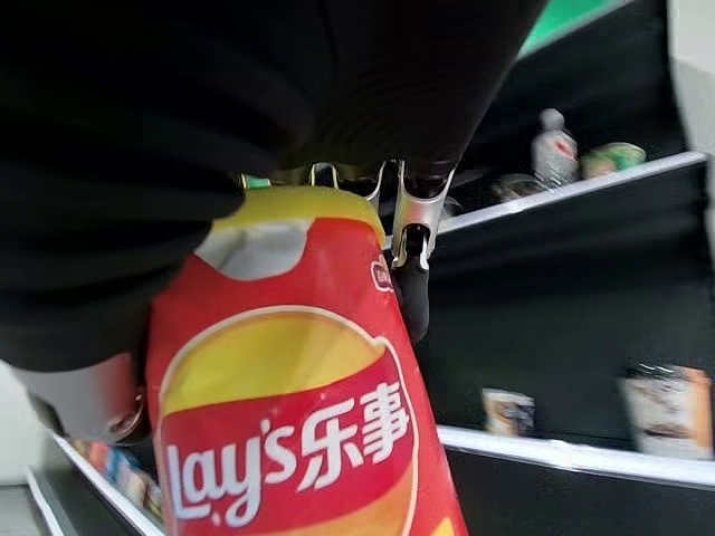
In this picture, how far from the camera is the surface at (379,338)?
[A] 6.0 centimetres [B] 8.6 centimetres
B
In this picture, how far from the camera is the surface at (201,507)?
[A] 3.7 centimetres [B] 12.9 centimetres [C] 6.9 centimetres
C
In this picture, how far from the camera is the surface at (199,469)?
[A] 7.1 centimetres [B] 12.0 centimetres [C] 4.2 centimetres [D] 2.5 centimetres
A
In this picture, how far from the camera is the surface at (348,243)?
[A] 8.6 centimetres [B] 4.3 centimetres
A
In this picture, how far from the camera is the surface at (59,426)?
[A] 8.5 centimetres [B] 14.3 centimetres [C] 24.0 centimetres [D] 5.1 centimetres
A
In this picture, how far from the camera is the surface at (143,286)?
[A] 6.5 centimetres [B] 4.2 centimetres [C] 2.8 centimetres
A
